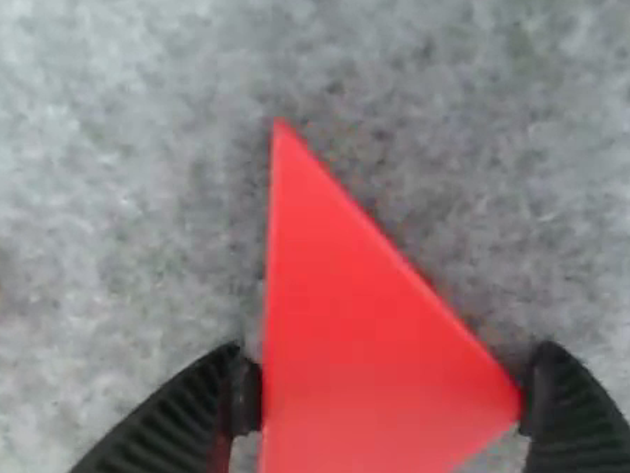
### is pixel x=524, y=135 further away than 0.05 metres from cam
yes

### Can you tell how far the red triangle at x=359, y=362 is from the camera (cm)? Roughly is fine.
11

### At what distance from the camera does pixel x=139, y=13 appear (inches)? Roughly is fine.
4

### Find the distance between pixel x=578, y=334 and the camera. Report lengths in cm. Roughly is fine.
11

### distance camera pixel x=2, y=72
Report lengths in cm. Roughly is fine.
10

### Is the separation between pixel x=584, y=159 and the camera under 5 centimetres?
no

